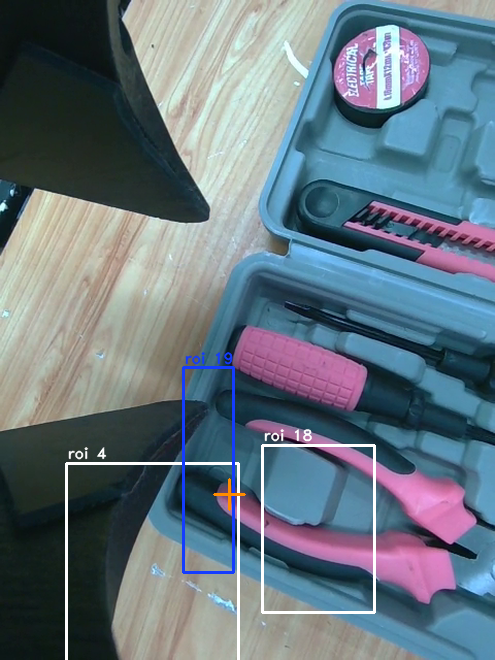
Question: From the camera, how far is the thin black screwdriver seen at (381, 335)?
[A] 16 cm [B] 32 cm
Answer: A

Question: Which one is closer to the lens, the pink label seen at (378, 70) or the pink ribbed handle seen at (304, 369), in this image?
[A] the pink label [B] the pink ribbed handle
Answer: B

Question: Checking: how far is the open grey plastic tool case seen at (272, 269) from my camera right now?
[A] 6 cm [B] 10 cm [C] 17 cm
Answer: C

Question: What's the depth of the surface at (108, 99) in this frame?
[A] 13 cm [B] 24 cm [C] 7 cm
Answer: C

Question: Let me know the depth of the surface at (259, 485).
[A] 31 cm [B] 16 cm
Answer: B

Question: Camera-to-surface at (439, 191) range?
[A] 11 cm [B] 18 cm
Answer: B

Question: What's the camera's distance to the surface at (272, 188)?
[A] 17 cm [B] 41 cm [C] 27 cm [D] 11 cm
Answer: A

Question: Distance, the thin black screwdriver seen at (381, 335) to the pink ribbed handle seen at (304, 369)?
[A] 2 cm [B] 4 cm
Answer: B

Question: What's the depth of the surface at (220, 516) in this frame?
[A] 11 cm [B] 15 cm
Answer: B

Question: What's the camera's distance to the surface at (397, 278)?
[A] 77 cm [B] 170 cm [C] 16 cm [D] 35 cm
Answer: C

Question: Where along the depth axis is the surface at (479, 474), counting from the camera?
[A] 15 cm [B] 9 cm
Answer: A

